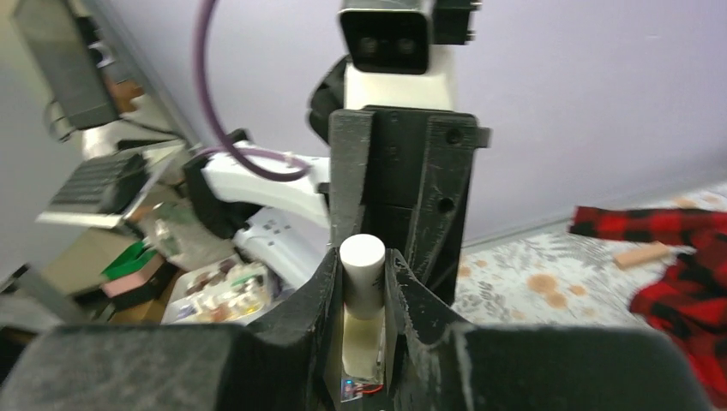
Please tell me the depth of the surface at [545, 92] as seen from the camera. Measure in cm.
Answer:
67 cm
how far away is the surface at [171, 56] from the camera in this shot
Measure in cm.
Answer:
64 cm
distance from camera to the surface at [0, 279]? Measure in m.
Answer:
1.69 m
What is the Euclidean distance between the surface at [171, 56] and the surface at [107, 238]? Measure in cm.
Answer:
247 cm
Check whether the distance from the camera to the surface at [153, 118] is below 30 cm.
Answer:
no
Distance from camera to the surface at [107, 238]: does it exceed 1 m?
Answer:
yes
